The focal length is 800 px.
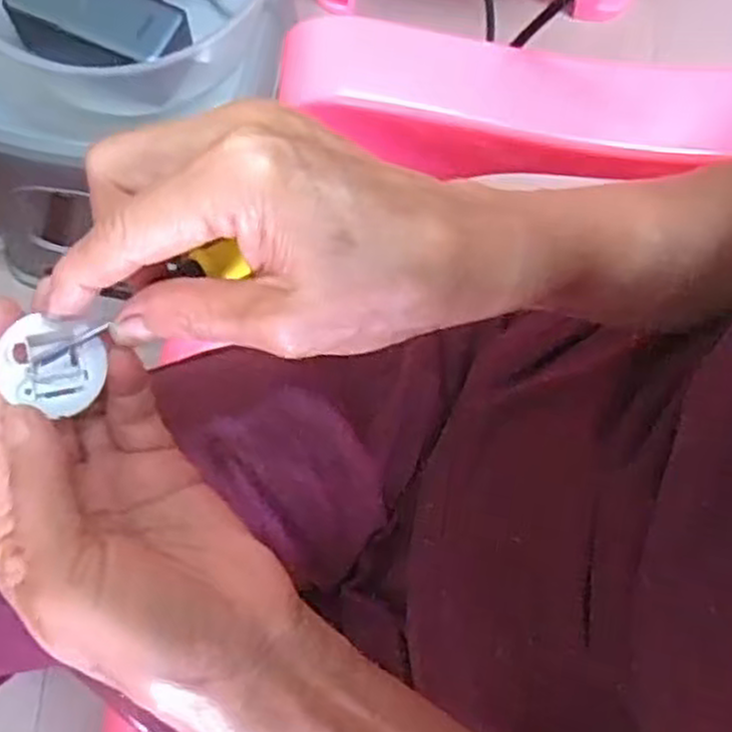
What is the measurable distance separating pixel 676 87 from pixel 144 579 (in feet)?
1.09

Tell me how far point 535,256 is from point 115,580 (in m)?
0.15

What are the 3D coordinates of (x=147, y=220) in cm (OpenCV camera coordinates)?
(-5.8, -3.9, 20.5)

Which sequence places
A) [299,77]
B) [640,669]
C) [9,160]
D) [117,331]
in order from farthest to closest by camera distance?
[9,160], [299,77], [640,669], [117,331]

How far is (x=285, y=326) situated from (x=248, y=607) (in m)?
0.08

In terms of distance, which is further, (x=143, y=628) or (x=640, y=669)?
(x=640, y=669)

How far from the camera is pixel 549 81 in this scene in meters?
0.39

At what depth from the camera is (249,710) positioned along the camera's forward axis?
0.22 meters

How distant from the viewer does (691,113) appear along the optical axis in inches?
15.37

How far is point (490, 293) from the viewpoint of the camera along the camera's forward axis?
0.23 metres

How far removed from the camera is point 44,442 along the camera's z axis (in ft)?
0.74

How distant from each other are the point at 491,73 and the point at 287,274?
0.722 feet

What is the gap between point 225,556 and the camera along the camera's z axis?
240 millimetres

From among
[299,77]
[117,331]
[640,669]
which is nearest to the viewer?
[117,331]

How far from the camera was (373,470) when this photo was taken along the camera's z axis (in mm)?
377

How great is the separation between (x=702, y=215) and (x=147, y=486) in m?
0.22

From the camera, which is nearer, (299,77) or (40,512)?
(40,512)

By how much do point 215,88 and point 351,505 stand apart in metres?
0.35

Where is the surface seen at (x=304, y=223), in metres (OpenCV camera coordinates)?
(-0.016, -0.037, 0.205)

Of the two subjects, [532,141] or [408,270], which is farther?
[532,141]

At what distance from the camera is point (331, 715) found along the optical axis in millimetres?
237

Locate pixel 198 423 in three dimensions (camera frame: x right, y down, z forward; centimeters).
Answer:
(-7.6, 2.6, 35.5)

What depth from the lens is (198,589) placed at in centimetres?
22.5
